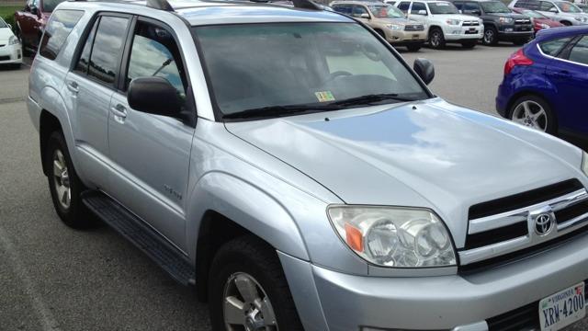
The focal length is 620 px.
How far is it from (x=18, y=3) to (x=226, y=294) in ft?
167

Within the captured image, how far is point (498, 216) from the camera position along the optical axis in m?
2.47

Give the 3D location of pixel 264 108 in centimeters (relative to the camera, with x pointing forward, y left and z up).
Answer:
(329, 16, 30)

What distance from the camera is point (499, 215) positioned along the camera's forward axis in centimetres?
248

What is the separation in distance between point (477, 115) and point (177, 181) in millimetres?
1767

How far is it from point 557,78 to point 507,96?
31.2 inches

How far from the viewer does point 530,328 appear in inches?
98.7

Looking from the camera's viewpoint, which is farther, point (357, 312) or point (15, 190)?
point (15, 190)

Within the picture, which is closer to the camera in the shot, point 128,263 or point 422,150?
point 422,150

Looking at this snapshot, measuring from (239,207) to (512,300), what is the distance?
1.16 meters

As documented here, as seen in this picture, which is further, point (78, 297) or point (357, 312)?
point (78, 297)

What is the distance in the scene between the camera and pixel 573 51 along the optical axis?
7.13m

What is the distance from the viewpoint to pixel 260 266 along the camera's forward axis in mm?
2584

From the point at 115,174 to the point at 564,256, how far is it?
2.69 meters

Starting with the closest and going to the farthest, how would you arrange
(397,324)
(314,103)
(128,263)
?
(397,324), (314,103), (128,263)

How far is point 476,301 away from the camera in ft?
7.52

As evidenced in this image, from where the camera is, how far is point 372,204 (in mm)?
2402

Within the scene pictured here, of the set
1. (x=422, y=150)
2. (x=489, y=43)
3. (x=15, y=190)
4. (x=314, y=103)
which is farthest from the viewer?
(x=489, y=43)

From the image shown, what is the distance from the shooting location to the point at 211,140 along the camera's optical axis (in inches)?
119

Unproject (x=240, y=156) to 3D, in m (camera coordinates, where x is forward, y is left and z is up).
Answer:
(2.85, 0.25, 0.04)

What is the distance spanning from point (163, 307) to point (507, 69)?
5.84m

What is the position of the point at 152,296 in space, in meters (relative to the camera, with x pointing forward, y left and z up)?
(3.87, 0.88, -0.82)

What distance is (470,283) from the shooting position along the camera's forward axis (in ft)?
7.71
